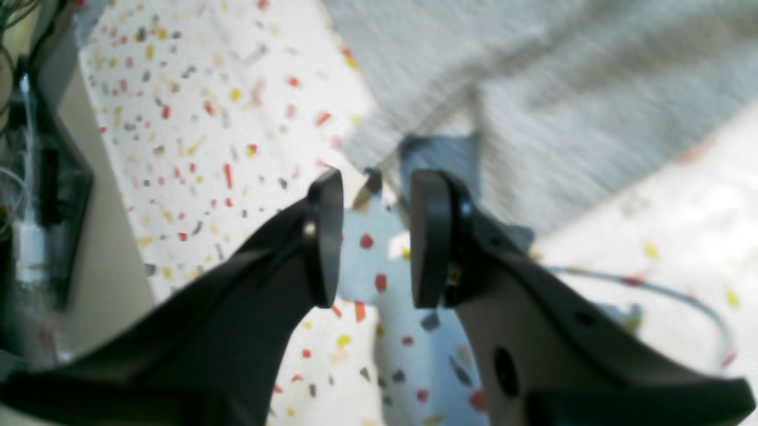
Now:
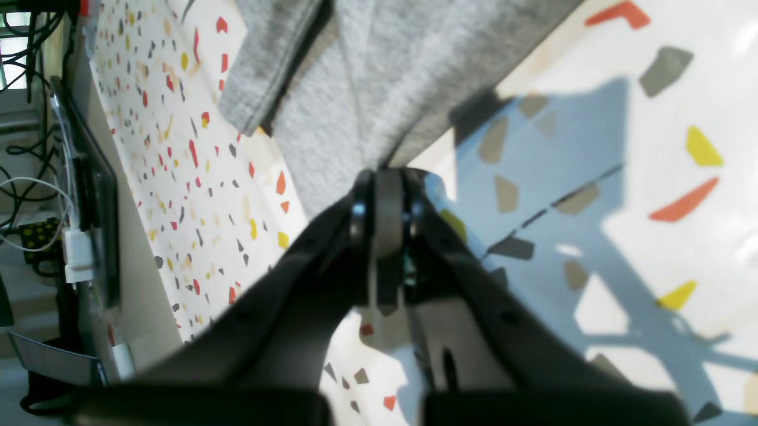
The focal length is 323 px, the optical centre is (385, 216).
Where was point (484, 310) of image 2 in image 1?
on the gripper
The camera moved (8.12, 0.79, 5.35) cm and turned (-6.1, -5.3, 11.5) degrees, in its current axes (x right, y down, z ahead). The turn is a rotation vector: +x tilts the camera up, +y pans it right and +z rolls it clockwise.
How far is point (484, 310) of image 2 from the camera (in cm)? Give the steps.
In image 1: it moves with the camera, so can't triangulate
Depth ≈ 6.5 cm
